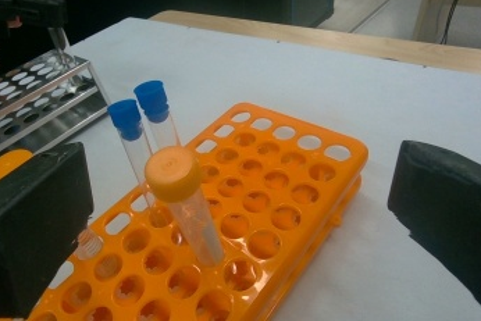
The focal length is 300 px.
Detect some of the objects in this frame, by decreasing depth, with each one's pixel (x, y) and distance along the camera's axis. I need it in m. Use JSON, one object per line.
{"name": "orange test tube rack", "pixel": [275, 185], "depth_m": 0.211}
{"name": "blue capped test tube", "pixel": [125, 116], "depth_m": 0.161}
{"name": "blue capped test tube", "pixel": [152, 96], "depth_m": 0.158}
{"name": "orange capped tube", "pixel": [173, 174], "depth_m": 0.111}

